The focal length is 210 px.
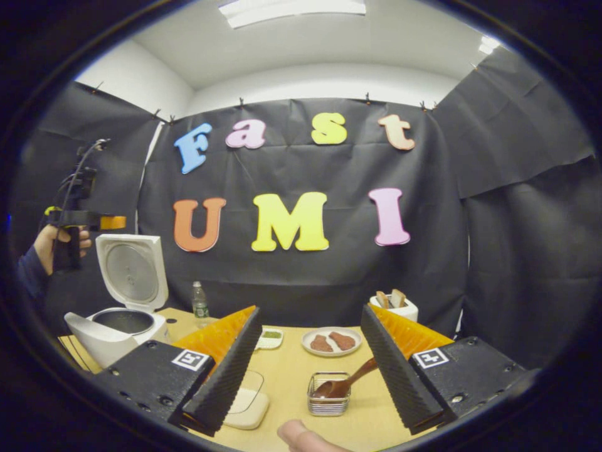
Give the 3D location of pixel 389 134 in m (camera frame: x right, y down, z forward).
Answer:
(0.542, -0.651, 1.047)

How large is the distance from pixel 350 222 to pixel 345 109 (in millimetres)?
885

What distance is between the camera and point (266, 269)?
91.6cm

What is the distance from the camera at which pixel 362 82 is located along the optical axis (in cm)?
142.4

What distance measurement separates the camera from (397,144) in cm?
102.2

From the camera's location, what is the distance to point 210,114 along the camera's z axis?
1.115 m

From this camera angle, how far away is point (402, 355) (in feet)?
0.237

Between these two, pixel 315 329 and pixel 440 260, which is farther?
pixel 440 260

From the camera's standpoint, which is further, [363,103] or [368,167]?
[363,103]

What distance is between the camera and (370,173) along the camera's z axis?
990mm

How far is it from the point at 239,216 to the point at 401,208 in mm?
810

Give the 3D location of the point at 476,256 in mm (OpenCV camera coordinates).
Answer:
(890, 170, 711)

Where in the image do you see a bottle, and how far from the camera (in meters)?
[199, 301], 0.672 meters

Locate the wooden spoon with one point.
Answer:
(345, 384)

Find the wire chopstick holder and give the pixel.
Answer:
(328, 405)

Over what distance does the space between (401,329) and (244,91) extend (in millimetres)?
2384

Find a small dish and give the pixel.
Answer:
[269, 339]

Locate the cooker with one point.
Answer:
(113, 333)

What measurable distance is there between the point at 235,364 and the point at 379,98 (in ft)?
5.976

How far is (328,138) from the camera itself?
1.066m

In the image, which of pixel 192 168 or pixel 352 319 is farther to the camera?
pixel 192 168

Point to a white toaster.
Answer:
(394,306)

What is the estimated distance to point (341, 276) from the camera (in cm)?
86.9
